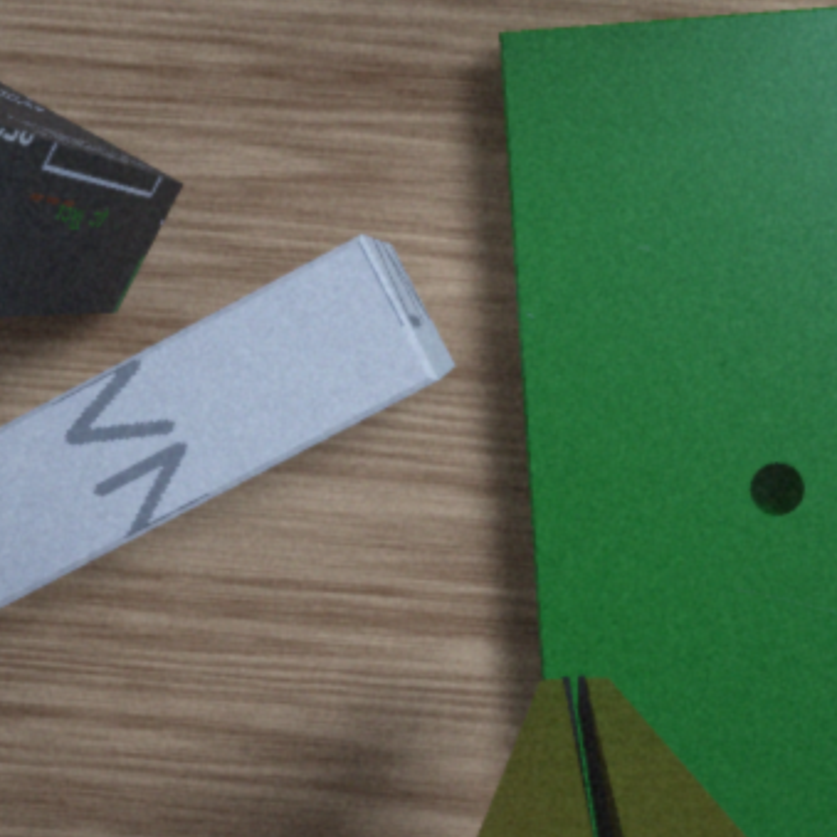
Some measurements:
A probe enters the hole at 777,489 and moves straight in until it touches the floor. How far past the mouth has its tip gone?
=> 8 millimeters
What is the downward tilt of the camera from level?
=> 80 degrees
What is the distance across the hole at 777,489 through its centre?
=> 7 millimeters
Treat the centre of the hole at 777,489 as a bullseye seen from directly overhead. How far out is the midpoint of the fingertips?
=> 33 millimeters
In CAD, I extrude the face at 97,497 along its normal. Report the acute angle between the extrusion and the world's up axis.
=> 0 degrees
